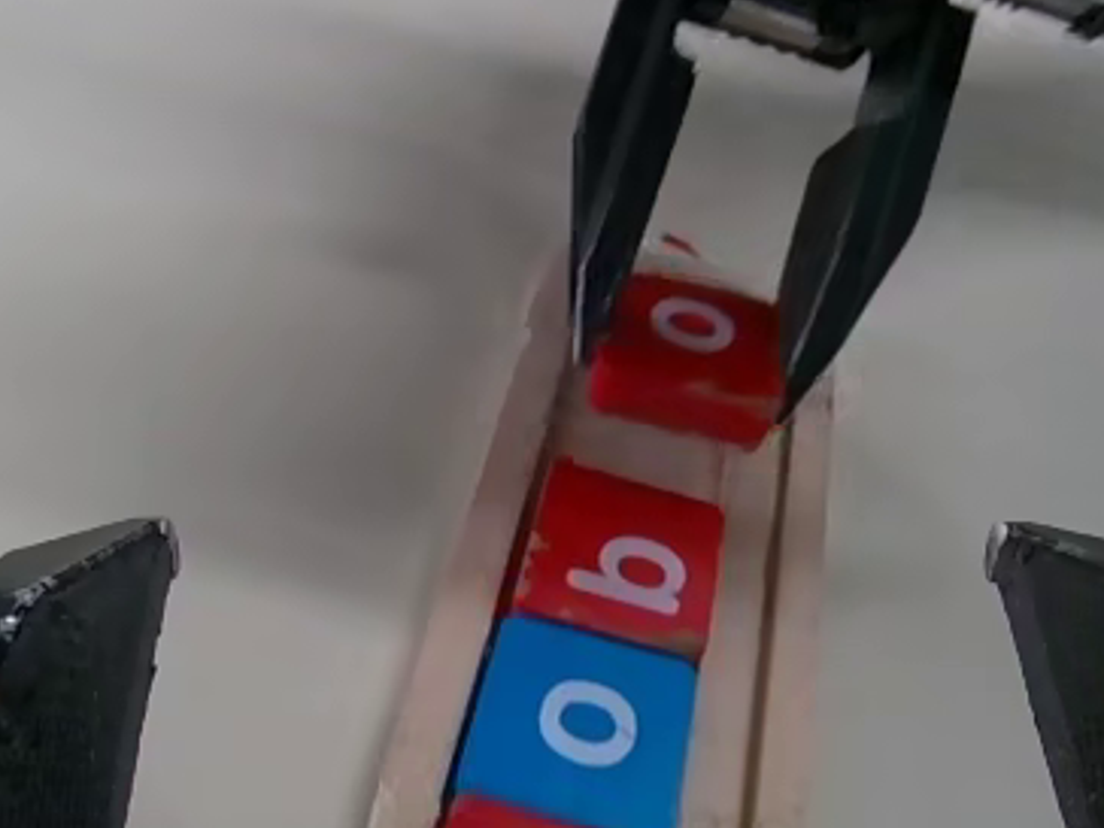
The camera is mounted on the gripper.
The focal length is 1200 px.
> 5 cm wide hole, the blue block at pixel x=580, y=723 pass or not
(yes/no)
Yes.
> How far off is the blue block at pixel x=580, y=723 from whoever took this picture, in centimetres? Just the number.
16.3
